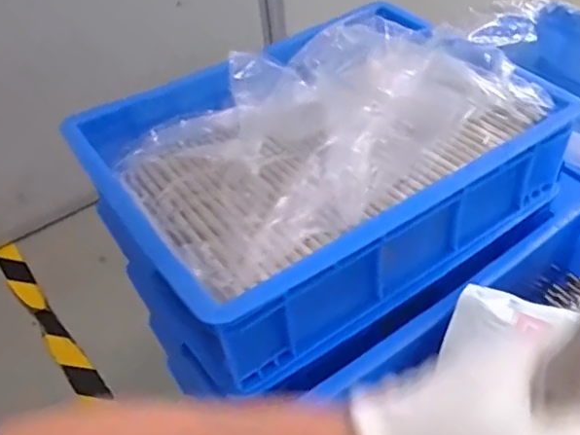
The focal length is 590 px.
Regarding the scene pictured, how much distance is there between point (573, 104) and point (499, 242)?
0.149m

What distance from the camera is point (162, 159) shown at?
53.2cm

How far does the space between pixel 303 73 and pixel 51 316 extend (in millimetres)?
718

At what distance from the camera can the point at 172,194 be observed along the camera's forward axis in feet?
1.614

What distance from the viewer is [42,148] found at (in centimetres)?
110.9

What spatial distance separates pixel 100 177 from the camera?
0.556 meters

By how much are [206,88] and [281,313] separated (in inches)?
12.49

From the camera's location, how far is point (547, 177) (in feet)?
1.921

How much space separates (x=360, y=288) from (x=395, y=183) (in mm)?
93

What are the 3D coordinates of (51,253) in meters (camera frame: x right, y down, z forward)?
(-0.472, 0.073, 1.228)

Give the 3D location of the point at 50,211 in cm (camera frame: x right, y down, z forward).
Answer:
(-49.4, -1.1, 128.1)

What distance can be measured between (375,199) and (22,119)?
73.4 centimetres

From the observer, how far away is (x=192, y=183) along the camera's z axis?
0.485 metres

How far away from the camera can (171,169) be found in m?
0.507

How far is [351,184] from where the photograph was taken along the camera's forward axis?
1.467ft

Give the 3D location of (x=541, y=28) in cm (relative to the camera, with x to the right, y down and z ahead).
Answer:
(38.8, -29.0, 87.7)

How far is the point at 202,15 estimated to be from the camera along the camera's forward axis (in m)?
1.145
